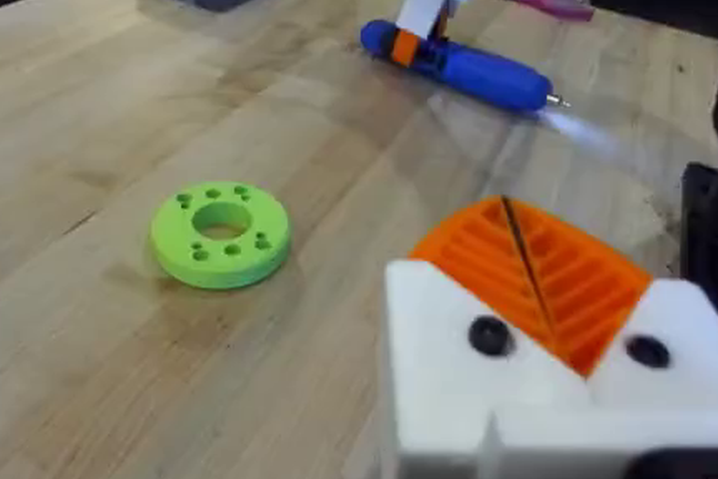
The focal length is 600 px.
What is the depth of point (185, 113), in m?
0.525
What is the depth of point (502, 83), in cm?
59.2
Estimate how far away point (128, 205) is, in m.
0.425
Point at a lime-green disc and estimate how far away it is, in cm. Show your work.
Position in the image: (221, 223)
Opposite edges: (152, 235), (290, 235)
Apparent size = 290 - 152 = 138 px
Real size ≈ 8.6 cm
Distance = focal length × real size / apparent size = 600 × 8.6 / 138 = 37.4 cm
